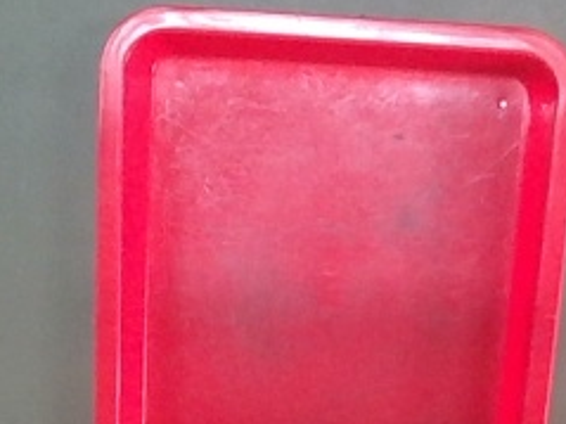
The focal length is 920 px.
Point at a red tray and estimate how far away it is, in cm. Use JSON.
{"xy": [335, 193], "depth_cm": 53.6}
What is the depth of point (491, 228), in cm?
53.8
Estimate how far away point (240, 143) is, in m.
0.531
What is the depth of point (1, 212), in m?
0.544
